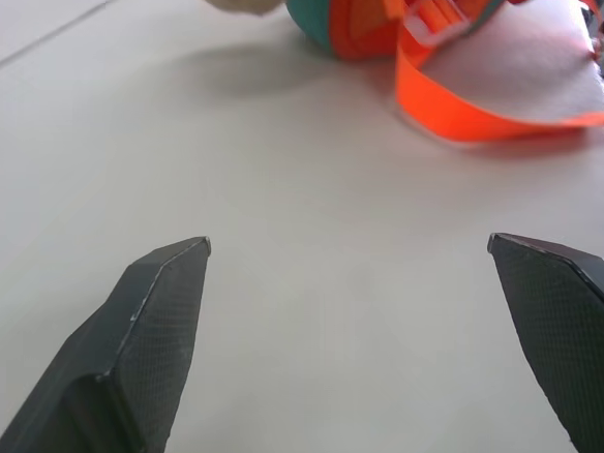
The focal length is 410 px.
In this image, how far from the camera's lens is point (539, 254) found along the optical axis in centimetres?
8.1

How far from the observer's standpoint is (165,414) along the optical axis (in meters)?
0.072

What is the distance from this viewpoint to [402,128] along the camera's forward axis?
0.866 feet

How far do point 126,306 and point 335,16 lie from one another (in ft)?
0.742

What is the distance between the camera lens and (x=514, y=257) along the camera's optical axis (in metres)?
0.091

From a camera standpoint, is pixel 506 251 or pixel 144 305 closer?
pixel 144 305

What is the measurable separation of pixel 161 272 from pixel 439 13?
252 mm

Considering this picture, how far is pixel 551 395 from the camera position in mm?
77

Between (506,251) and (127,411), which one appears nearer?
(127,411)

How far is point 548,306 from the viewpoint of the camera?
7.8 cm

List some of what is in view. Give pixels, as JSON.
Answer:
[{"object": "orange strap", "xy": [469, 116]}]

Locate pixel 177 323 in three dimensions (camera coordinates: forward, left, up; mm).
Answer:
(79, 24, -19)

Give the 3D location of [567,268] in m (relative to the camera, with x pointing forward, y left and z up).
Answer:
(0.072, -0.047, -0.007)

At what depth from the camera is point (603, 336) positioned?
63 millimetres

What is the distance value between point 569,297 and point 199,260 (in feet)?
0.249

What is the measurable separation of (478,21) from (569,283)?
254mm

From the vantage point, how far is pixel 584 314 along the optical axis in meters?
0.067
